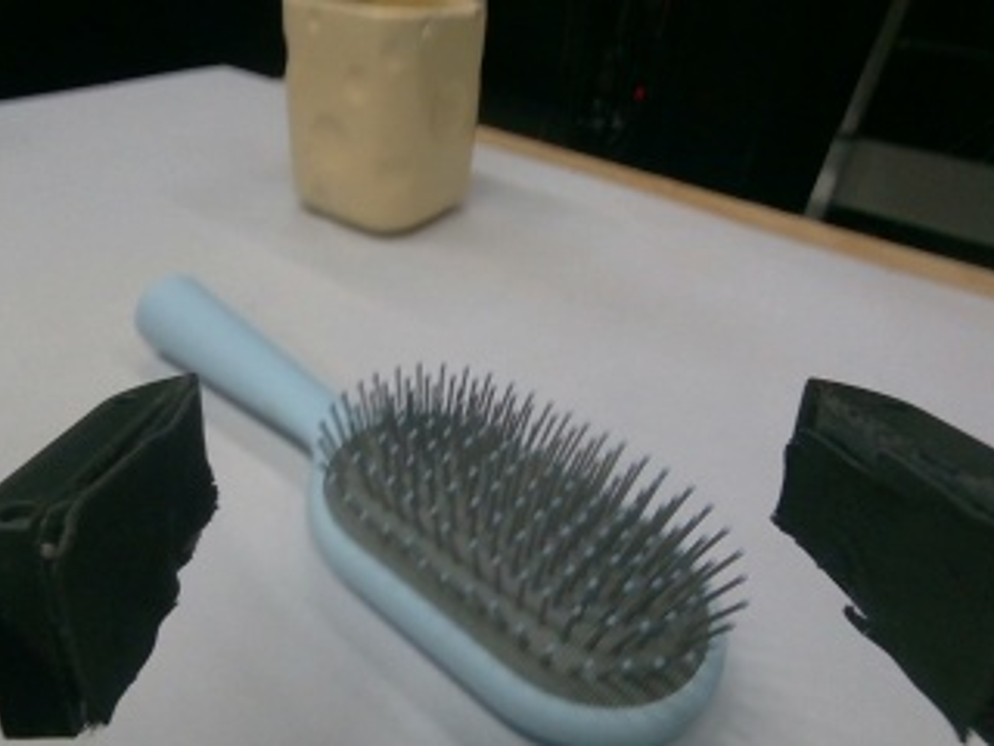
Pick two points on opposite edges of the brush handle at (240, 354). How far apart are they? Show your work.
True size ≈ 2.4 cm
Opposite edges: (215, 387), (258, 333)
Size in pixels = √((258 - 215)² + (387 - 333)²) = 69 px
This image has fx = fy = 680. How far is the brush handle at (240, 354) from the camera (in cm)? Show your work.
Depth = focal length × true size / size in pixels = 680 × 2.4 / 69 = 23.7 cm
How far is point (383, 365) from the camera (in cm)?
27.1
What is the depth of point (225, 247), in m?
0.35
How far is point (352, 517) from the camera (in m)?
0.18
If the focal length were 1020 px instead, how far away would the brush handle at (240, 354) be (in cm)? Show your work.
Depth = focal length × true size / size in pixels = 1020 × 2.4 / 69 = 35.5 cm
